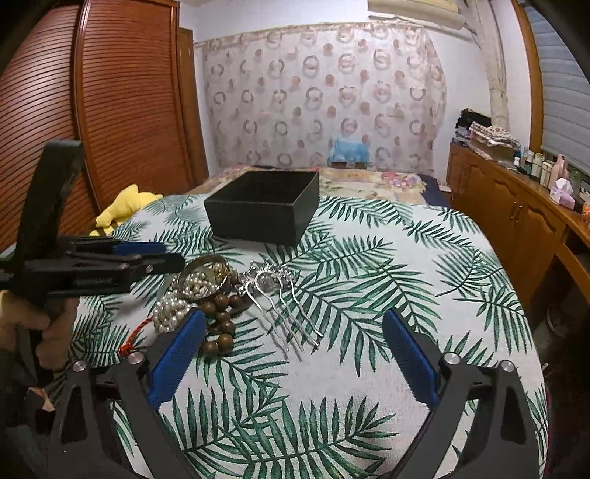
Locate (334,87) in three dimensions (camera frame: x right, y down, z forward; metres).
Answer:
(0.364, -1.444, 1.638)

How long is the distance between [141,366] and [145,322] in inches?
6.53

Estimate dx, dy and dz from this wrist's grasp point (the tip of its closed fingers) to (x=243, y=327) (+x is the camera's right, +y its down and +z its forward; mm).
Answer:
(-45, 33, 59)

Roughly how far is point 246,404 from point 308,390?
4.6cm

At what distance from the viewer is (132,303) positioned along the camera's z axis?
213 mm

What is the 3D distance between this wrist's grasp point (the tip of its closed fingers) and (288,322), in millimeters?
67

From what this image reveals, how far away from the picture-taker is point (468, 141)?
1322 mm

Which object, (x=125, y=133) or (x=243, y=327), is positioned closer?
(x=243, y=327)

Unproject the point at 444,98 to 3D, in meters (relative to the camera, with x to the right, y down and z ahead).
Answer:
(1.359, -1.356, 1.369)

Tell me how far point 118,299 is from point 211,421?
0.652 ft

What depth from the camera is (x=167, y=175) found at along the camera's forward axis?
114.6 cm

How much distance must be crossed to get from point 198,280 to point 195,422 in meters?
0.150

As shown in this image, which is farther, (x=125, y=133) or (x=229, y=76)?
(x=229, y=76)

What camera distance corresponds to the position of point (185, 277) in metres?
0.221

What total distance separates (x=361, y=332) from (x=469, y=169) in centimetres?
189.1

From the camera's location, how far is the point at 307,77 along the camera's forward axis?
1628 mm

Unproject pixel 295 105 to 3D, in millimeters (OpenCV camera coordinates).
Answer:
(15, -1327, 1807)

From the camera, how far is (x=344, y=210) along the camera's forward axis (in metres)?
0.348

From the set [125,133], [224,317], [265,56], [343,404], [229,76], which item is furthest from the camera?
[229,76]

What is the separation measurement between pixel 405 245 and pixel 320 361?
18.4 centimetres

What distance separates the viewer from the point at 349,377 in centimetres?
14.3

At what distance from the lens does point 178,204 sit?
43.8cm

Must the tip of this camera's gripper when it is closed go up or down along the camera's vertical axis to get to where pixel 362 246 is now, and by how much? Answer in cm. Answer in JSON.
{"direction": "up", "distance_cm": 3.9}

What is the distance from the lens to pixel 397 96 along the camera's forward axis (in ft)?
4.985

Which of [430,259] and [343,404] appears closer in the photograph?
[343,404]

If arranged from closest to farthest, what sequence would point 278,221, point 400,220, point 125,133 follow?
point 278,221, point 400,220, point 125,133

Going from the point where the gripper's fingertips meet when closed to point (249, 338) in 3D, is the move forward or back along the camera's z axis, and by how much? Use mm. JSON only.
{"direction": "forward", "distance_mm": 49}
